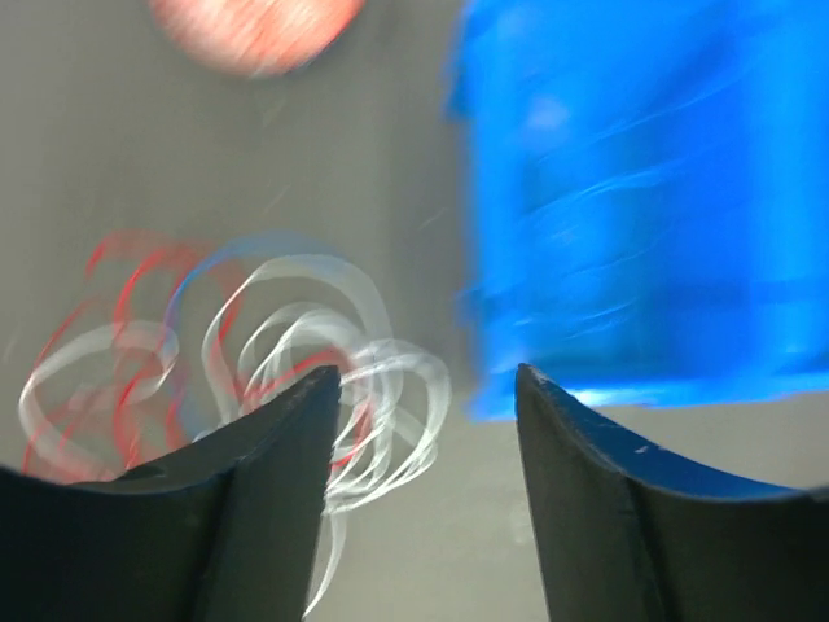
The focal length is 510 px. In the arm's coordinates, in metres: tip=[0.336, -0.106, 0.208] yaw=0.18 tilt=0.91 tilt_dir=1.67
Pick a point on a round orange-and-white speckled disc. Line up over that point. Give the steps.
Round orange-and-white speckled disc: at (249, 38)
Where the gripper would land: (395, 351)
Error right in the image ≈ -0.096 m
Error up in the image ≈ 0.203 m
Image right, in the arm's axes = (cos(yaw), sin(yaw)) = (cos(0.18), sin(0.18)) = (0.984, 0.179)
Image up, in the arm's axes = (-sin(yaw), cos(yaw)) = (-0.179, 0.984)
Move = error right × image right + error up × image up = -0.096 × (0.984, 0.179) + 0.203 × (-0.179, 0.984) = (-0.131, 0.183) m
Goal = tip + move = (0.336, -0.106) + (-0.131, 0.183) = (0.205, 0.077) m
Length of the move = √((-0.131)² + 0.183²) = 0.225 m
Lined up to begin with (within 0.02 m)? 0.225 ≥ 0.02, so no
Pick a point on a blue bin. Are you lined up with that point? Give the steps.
Blue bin: at (649, 135)
Where the gripper would land: (395, 351)
Error right in the image ≈ 0.172 m
Error up in the image ≈ 0.148 m
Image right, in the arm's axes = (cos(yaw), sin(yaw)) = (cos(0.18), sin(0.18)) = (0.984, 0.179)
Image up, in the arm's axes = (-sin(yaw), cos(yaw)) = (-0.179, 0.984)
Move = error right × image right + error up × image up = 0.172 × (0.984, 0.179) + 0.148 × (-0.179, 0.984) = (0.143, 0.176) m
Goal = tip + move = (0.336, -0.106) + (0.143, 0.176) = (0.479, 0.070) m
Length of the move = √(0.143² + 0.176²) = 0.227 m
Lined up (within 0.02 m)? 0.227 ≥ 0.02, so no
